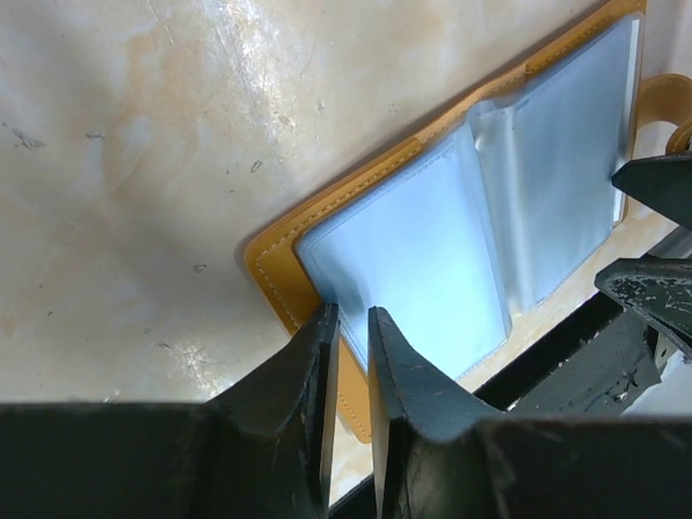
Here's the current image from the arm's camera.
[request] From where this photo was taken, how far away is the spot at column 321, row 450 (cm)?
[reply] 9
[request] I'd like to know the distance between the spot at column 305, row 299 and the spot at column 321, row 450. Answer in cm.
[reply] 5
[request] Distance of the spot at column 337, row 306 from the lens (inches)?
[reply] 6
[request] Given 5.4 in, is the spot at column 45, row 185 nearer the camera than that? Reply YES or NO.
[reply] YES
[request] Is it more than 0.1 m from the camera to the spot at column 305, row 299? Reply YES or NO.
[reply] YES
